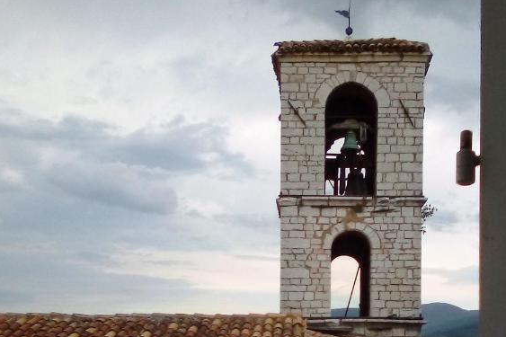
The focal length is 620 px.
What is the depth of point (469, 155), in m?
1.274
